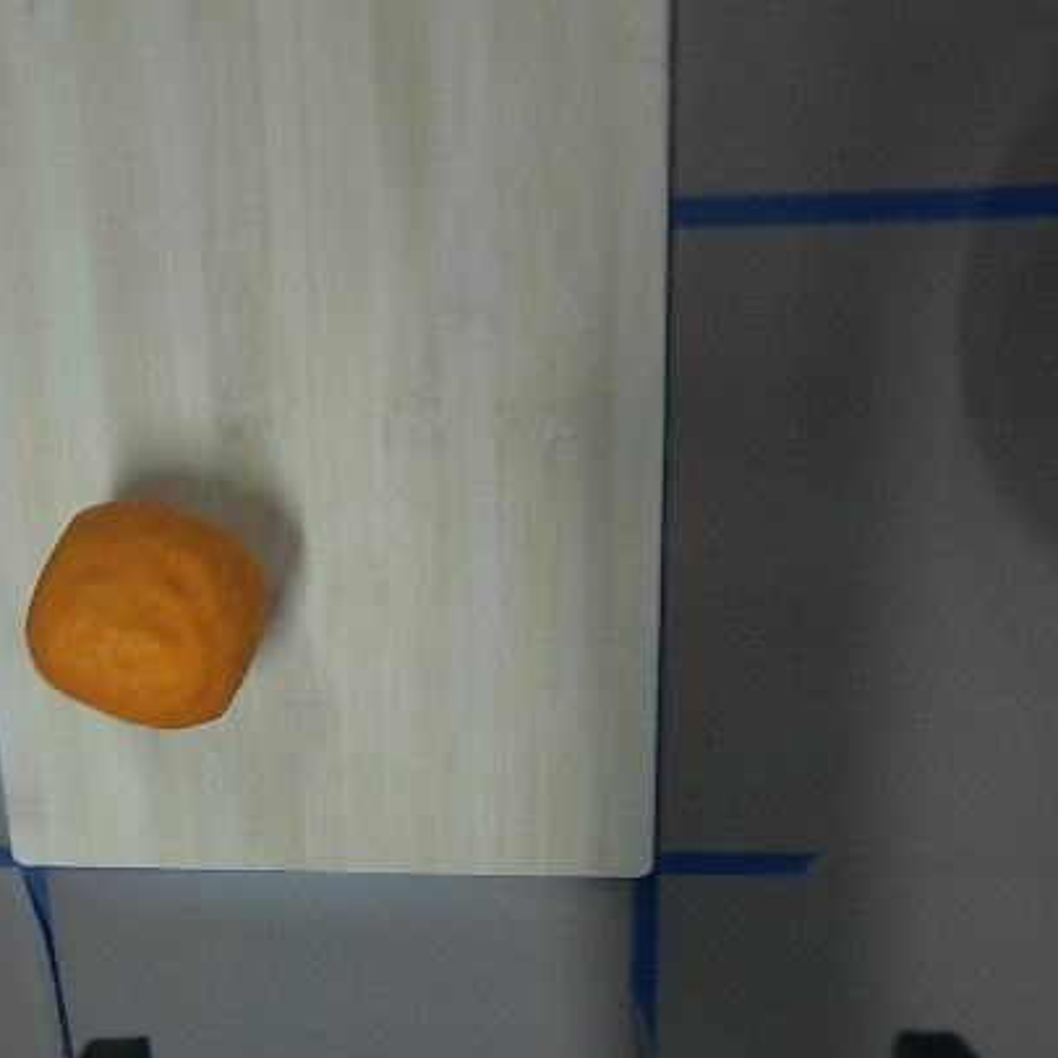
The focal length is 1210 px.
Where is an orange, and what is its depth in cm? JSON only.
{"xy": [150, 612], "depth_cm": 36.0}
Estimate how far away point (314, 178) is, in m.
0.390
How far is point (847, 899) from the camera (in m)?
0.465
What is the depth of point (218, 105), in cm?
38.6
